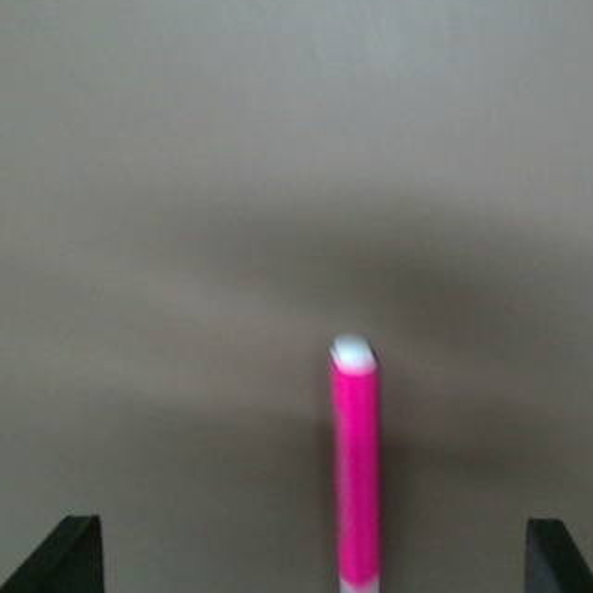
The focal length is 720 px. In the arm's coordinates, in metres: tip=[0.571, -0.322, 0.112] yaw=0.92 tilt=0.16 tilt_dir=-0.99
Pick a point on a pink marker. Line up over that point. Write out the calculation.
Pink marker: at (353, 365)
Going straight down, the gripper lands at: (349, 361)
Gap right in the picture ≈ 0.002 m
Gap up in the picture ≈ -0.001 m
Picture right, in the arm's axes = (cos(yaw), sin(yaw)) = (cos(0.92), sin(0.92)) = (0.606, 0.796)
Picture up, in the arm's axes = (-sin(yaw), cos(yaw)) = (-0.796, 0.606)
Move = gap right * picture right + gap up * picture up = 0.002 * (0.606, 0.796) + (-0.001) * (-0.796, 0.606) = (0.002, 0.001) m
Target = tip + move = (0.571, -0.322) + (0.002, 0.001) = (0.573, -0.321) m
Length of the move = sqrt(0.002^2 + 0.001^2) = 0.002 m
Lined up before moving (within 0.02 m)? 0.002 < 0.02, so yes
